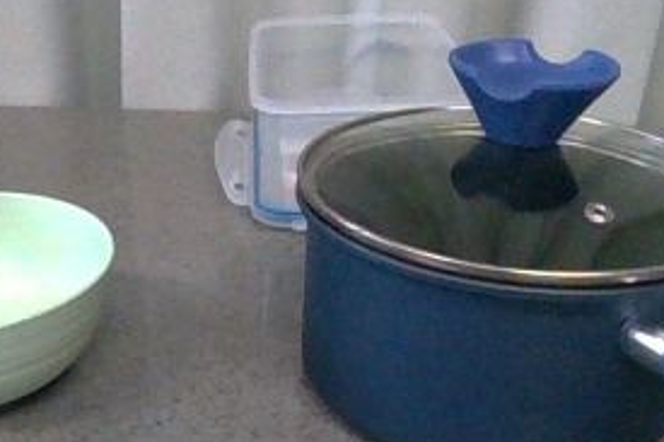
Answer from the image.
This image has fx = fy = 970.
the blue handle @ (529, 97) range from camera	33.4 centimetres
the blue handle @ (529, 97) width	4.7 centimetres
